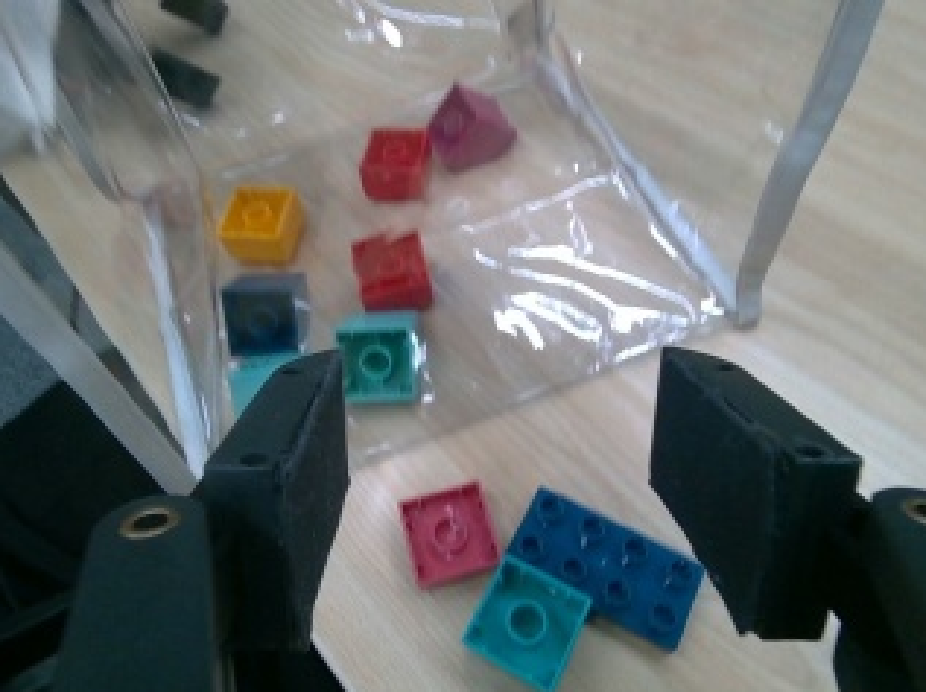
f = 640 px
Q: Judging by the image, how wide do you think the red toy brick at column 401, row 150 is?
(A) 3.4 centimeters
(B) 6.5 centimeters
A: A
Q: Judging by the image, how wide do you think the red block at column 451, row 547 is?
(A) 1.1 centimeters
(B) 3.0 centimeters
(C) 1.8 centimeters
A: B
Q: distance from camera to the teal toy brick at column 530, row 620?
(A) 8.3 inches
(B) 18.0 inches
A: A
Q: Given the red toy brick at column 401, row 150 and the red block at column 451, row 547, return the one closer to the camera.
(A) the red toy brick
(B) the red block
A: B
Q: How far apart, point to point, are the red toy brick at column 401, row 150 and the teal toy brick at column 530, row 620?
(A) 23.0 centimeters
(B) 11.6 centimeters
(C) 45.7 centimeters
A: A
